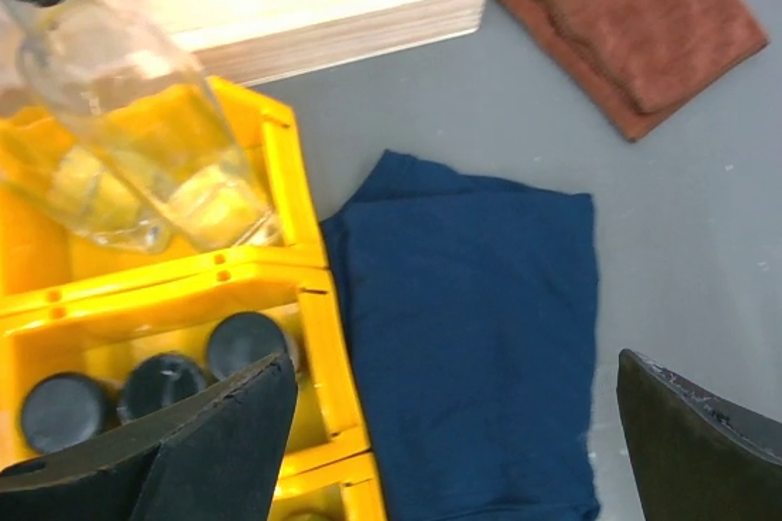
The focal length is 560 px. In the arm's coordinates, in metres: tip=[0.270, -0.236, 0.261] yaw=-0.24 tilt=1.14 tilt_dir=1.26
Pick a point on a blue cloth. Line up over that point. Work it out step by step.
Blue cloth: at (466, 273)
Where the gripper would land: (405, 409)
Gap right in the picture ≈ 0.038 m
Gap up in the picture ≈ 0.092 m
Picture right, in the arm's axes = (cos(yaw), sin(yaw)) = (cos(-0.24), sin(-0.24)) = (0.971, -0.238)
Picture up, in the arm's axes = (-sin(yaw), cos(yaw)) = (0.238, 0.971)
Move = gap right × picture right + gap up × picture up = 0.038 × (0.971, -0.238) + 0.092 × (0.238, 0.971) = (0.059, 0.080) m
Goal = tip + move = (0.270, -0.236) + (0.059, 0.080) = (0.329, -0.156) m
Distance to move = √(0.059² + 0.080²) = 0.099 m
Lined up to begin with (within 0.02 m)? 0.099 ≥ 0.02, so no
